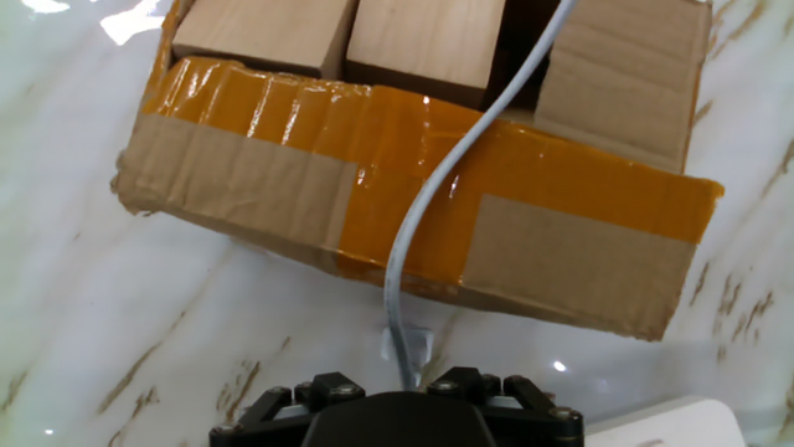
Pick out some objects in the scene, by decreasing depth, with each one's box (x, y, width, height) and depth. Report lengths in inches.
wooden block: [347, 0, 158, 107], 9.1 in
wooden block: [174, 0, 183, 79], 8.6 in
cardboard box: [112, 0, 610, 340], 7.9 in

